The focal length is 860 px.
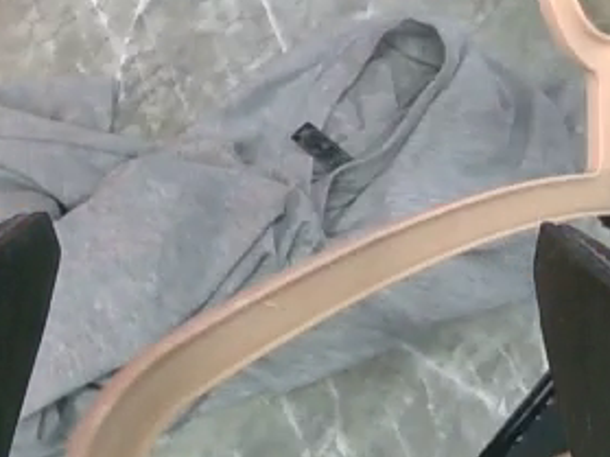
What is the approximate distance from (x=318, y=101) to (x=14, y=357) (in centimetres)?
42.0

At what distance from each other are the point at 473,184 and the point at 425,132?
0.045 m

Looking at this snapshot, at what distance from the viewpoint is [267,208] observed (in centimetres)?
44.9

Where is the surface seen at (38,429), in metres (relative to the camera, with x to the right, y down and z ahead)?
(-0.122, 0.091, 0.405)

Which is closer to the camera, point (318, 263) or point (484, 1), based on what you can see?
point (318, 263)

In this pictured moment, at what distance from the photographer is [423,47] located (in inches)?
21.64

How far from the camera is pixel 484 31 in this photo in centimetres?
59.7

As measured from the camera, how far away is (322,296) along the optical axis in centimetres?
23.9

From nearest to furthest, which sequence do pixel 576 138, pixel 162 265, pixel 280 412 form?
pixel 162 265
pixel 280 412
pixel 576 138

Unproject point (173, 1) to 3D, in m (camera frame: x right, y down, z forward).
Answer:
(-0.086, -0.149, 0.549)

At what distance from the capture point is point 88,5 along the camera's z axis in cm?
53.5

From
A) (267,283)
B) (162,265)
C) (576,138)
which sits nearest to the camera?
(267,283)

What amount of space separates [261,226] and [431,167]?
12.6 centimetres

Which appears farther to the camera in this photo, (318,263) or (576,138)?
(576,138)

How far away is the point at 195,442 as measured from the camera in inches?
18.86

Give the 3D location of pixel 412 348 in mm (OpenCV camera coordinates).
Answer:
(64, 71, 521)

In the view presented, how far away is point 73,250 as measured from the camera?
41.7cm

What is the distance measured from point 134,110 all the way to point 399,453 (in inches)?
10.09

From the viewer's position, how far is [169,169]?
439 mm

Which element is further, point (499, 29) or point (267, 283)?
point (499, 29)

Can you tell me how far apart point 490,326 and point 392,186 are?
0.370 feet

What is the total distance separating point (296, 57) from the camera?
54.7 cm

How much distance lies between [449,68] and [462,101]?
2.2cm
